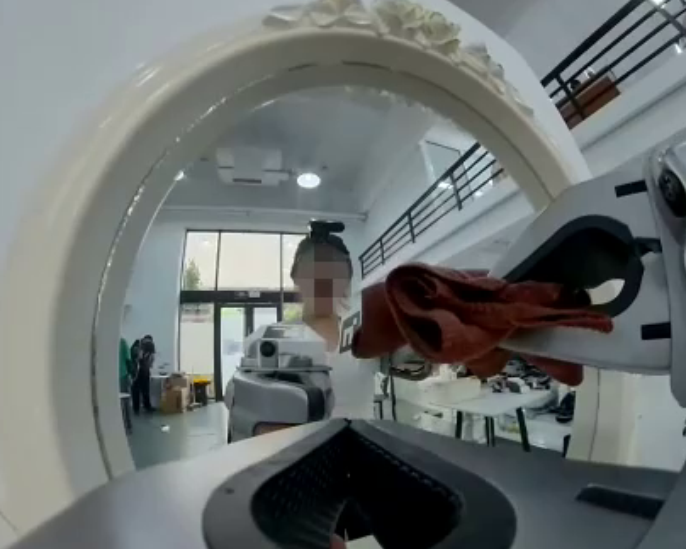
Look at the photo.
Q1. Report the depth value at the spot at (208, 211). Tell me briefly.
A1. 6.34 m or so.

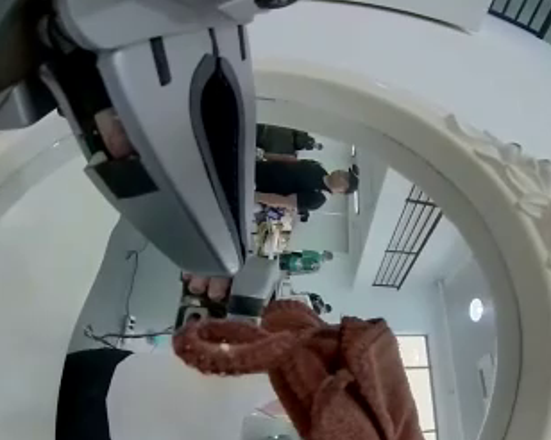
Q2. Report the depth value at the spot at (448, 131). Tell me briefly.
A2. 0.21 m or so.

